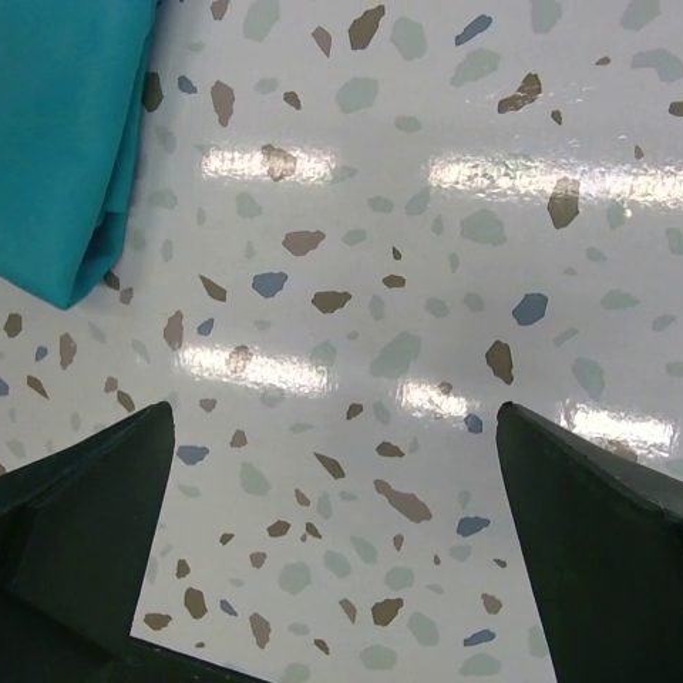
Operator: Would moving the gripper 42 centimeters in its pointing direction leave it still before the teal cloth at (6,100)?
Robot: no
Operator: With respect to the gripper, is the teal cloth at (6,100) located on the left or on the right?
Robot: left
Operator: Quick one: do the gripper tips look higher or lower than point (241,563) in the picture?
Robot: higher
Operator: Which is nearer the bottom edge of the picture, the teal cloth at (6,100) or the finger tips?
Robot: the finger tips
